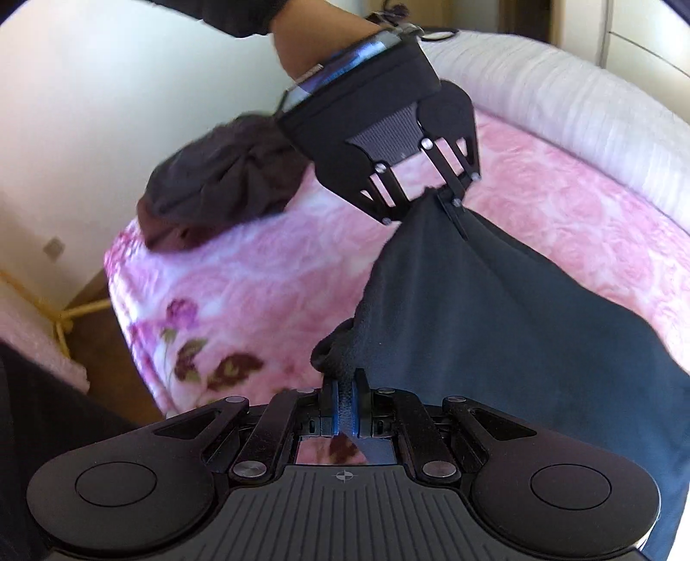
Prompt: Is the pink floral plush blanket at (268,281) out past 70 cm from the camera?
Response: Nope.

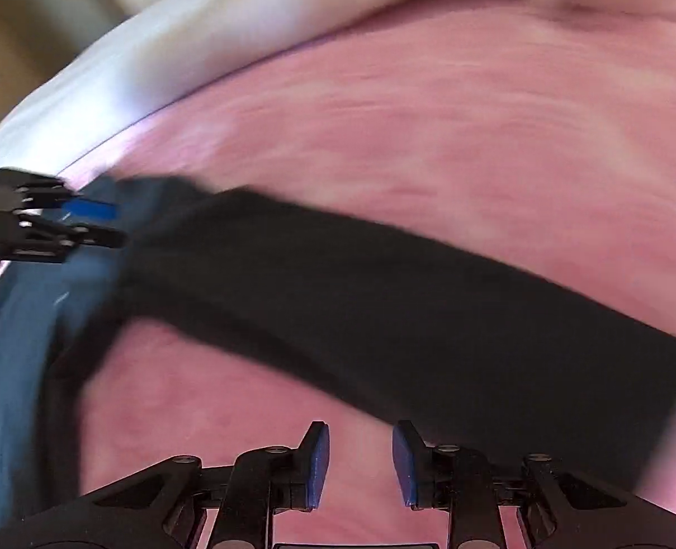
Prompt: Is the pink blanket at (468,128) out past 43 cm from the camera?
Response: Nope.

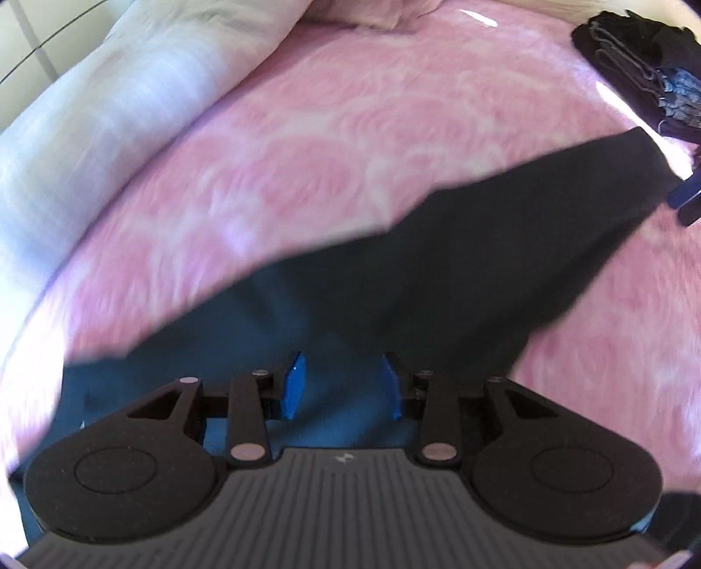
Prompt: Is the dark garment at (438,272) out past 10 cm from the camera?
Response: Yep.

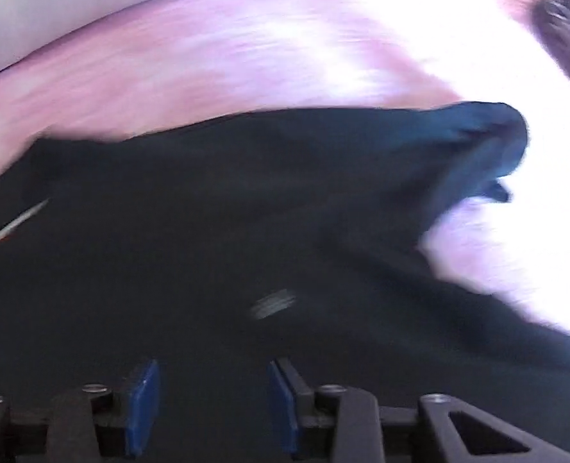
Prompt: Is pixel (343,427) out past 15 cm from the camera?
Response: Nope.

